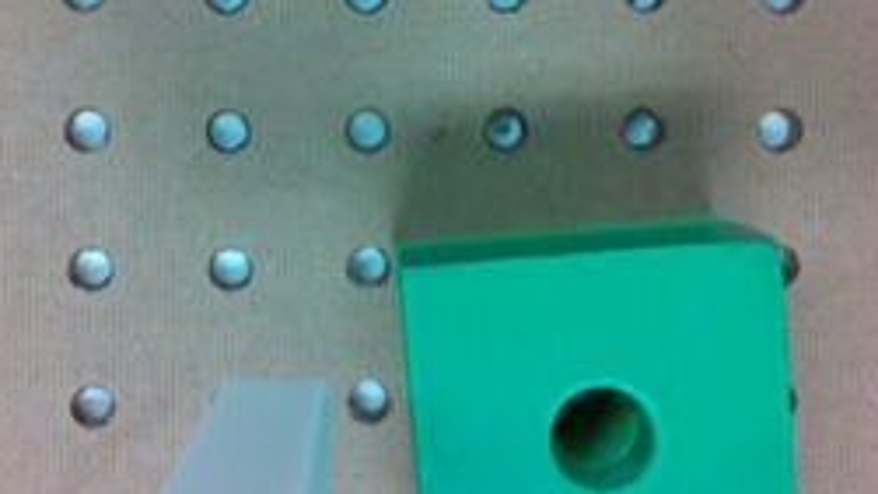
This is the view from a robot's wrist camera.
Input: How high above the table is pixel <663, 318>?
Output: 3.1 centimeters.
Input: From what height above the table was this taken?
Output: 19.5 centimeters.
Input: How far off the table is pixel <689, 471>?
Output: 3.1 centimeters.
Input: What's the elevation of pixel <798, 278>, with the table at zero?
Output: 0.0 centimeters.
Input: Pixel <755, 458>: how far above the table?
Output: 3.1 centimeters.
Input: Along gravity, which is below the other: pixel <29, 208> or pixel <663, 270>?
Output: Pixel <29, 208>.
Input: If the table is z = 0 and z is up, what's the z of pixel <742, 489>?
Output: 3.1 centimeters.
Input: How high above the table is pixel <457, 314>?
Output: 3.1 centimeters.
